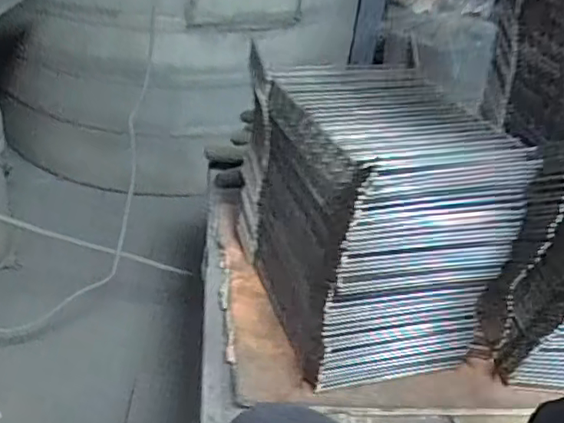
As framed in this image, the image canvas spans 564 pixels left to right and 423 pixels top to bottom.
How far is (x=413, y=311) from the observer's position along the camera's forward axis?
653 mm

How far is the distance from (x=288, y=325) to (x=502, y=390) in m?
0.255

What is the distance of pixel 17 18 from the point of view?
5.051 feet

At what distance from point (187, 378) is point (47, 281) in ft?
1.584

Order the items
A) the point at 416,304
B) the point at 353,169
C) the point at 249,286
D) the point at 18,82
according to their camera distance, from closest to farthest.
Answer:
the point at 353,169
the point at 416,304
the point at 249,286
the point at 18,82

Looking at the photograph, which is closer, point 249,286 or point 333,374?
point 333,374

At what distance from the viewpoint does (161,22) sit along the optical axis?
1484 mm

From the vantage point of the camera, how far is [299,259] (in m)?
0.653

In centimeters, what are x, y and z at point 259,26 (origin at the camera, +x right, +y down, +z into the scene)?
(-5.7, -47.1, 156.6)

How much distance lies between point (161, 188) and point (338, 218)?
1.209 metres

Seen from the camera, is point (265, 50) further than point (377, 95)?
Yes

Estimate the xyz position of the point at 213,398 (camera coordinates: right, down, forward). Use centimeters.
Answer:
(-7.3, 19.8, 65.1)

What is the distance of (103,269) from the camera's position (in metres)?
1.460

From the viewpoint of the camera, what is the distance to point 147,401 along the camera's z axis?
1.114 metres

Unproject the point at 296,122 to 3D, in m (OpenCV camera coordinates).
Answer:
(0.015, -0.093, 0.646)

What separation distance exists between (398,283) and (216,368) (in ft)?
0.739

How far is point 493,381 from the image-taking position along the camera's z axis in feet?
2.386

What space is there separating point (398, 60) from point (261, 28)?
0.369 metres

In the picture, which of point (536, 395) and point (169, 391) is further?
point (169, 391)

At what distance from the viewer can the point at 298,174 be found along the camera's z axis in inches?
25.08

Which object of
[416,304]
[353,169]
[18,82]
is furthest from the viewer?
[18,82]

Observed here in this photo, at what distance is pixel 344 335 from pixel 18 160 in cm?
143.0

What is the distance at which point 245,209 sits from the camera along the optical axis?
81.0 cm
